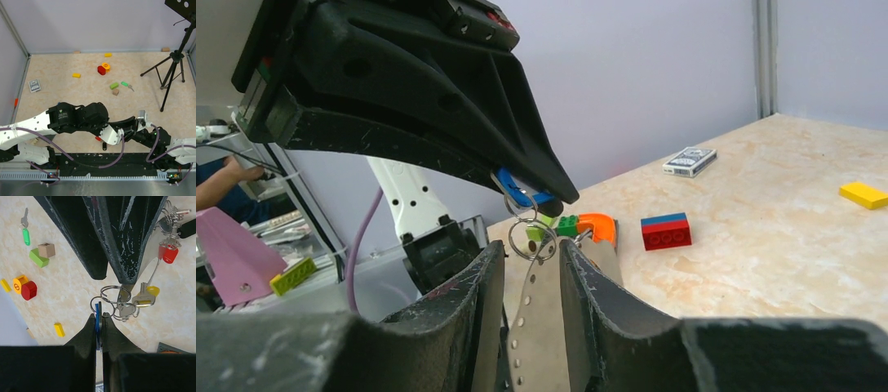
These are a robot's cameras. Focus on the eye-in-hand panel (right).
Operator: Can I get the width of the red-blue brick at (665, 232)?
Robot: 2.4 inches wide.
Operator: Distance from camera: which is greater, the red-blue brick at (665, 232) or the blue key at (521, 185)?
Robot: The red-blue brick, by depth.
